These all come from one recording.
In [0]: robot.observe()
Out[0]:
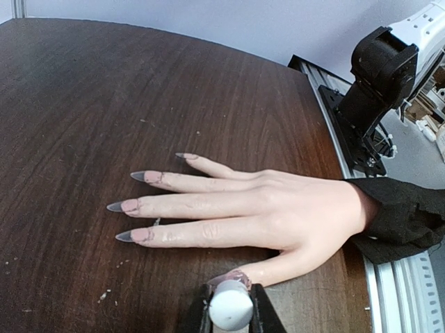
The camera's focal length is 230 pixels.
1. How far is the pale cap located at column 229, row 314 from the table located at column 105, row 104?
0.222 meters
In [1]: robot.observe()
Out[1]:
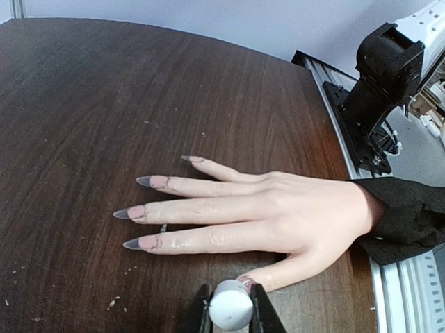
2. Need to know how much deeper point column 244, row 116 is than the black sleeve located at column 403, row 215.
0.090 meters
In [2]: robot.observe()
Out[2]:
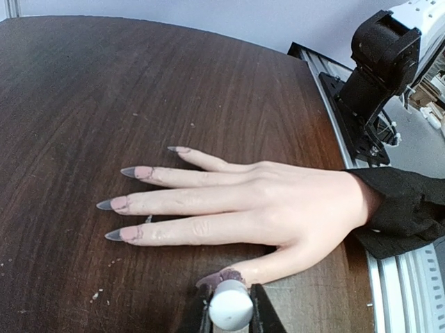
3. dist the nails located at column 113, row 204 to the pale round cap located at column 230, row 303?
0.093 meters
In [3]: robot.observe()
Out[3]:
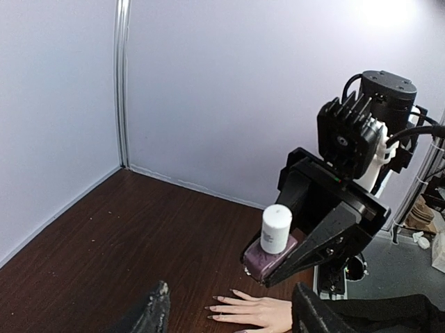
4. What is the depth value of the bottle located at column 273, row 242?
0.131 meters
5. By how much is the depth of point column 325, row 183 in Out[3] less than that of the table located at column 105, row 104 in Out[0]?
0.039 meters
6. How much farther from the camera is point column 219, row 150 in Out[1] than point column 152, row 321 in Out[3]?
0.141 meters
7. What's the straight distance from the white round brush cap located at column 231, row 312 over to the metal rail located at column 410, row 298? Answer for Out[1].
0.217 meters
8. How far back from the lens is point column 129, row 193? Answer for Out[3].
0.699 meters
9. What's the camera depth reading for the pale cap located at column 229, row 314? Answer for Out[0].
0.070 meters
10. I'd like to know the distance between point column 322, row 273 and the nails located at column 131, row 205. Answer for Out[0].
0.150 meters
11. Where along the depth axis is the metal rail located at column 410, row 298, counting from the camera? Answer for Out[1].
0.163 meters
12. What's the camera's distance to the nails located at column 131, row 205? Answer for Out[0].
0.133 meters
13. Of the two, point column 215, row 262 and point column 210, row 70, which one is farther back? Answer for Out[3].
Point column 210, row 70
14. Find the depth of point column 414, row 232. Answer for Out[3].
0.653 meters
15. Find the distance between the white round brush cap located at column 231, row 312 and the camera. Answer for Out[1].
0.072 meters
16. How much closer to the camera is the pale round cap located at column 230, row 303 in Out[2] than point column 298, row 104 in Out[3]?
0.519 meters
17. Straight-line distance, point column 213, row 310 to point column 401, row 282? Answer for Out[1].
0.215 meters
